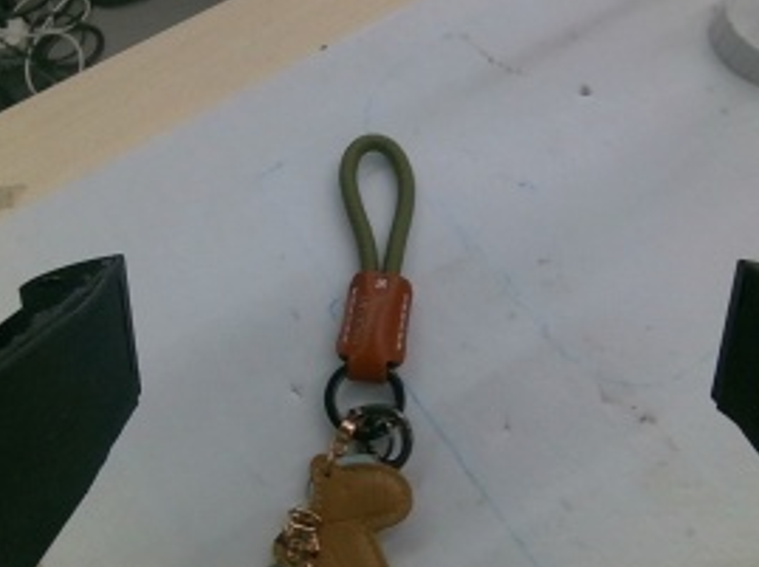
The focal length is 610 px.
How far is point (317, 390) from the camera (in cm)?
21.9
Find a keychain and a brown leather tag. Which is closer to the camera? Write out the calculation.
Keychain: pixel (328, 554), depth ≈ 18.8 cm
Brown leather tag: pixel (371, 348), depth ≈ 21.1 cm
Comparison: 18.8 < 21.1
Closer to the camera: keychain
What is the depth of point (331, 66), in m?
0.288
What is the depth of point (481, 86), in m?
0.278
